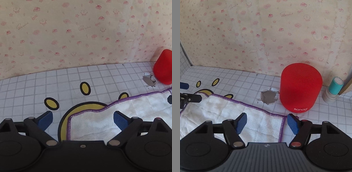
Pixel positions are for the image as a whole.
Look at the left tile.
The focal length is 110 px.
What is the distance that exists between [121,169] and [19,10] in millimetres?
211

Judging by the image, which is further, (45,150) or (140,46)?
(140,46)

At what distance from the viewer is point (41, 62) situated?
0.214 metres

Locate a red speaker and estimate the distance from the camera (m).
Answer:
(168,67), 0.201 m

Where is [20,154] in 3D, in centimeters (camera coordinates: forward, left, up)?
(4.1, 3.6, -3.8)

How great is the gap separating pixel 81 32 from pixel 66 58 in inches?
2.66

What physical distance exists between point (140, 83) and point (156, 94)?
0.165 ft

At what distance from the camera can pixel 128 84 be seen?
0.232 meters

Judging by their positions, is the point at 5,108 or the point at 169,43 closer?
the point at 5,108

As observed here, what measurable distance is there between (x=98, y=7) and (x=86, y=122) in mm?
198

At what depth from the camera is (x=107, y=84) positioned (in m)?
0.227

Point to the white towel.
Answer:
(133, 115)

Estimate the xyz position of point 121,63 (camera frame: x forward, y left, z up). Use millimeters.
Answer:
(279, -100, 63)

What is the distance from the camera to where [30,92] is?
201 millimetres

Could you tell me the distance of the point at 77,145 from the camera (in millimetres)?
57

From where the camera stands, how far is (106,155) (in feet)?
0.159

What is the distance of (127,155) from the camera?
46mm

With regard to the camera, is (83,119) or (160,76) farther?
(160,76)

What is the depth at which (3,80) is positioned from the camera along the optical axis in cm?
21.1
